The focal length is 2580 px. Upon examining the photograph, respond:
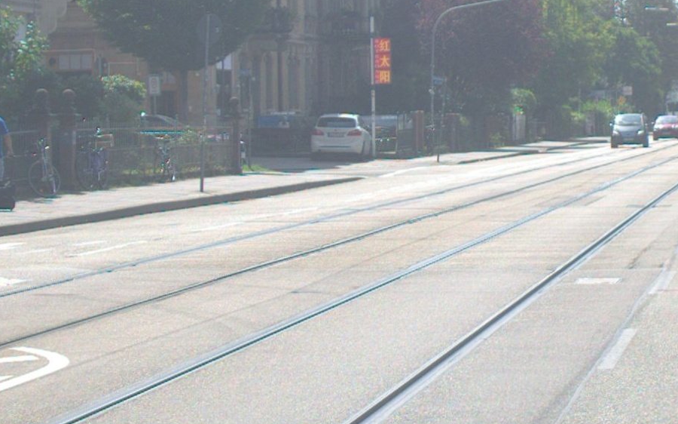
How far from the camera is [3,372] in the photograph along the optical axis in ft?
50.8

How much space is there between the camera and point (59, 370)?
15543mm

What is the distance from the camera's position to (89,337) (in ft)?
58.7

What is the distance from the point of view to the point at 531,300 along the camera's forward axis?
20570mm

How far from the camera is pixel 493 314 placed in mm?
19145

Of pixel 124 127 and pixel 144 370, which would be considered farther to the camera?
pixel 124 127

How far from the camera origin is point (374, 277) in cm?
2375

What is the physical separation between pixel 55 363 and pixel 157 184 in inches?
1401

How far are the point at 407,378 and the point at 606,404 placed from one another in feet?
5.96

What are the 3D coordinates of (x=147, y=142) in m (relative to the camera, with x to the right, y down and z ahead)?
(-3.91, -1.41, 52.73)

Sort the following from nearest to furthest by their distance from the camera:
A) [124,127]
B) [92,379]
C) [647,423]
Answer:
[647,423] < [92,379] < [124,127]

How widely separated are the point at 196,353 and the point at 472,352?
1768 millimetres

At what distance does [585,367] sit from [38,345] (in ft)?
13.8

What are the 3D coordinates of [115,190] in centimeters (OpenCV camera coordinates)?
(-412, -39, 4767)

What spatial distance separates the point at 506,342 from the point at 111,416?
4.13 metres

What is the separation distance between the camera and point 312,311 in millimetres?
20005

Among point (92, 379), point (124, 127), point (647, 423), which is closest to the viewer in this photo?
point (647, 423)

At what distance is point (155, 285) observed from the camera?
23.0 metres

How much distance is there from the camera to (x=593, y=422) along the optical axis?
1257 centimetres

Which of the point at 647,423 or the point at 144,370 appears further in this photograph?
the point at 144,370

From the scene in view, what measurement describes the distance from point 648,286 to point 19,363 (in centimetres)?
771

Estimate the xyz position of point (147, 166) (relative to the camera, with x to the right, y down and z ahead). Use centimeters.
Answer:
(-391, -92, 5266)
